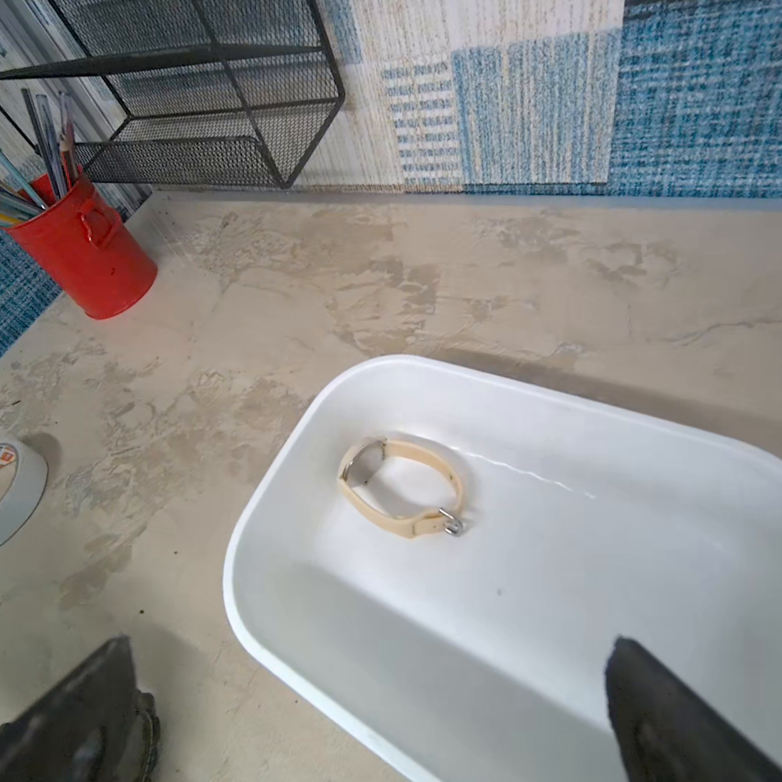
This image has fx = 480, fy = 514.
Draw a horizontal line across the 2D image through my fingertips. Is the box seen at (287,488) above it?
Yes.

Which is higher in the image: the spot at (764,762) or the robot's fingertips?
The robot's fingertips are higher in the image.

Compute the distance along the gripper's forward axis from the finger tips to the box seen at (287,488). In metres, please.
0.160 m forward.

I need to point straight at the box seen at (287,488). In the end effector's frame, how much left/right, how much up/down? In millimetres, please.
Go 49 mm to the left and 75 mm down.

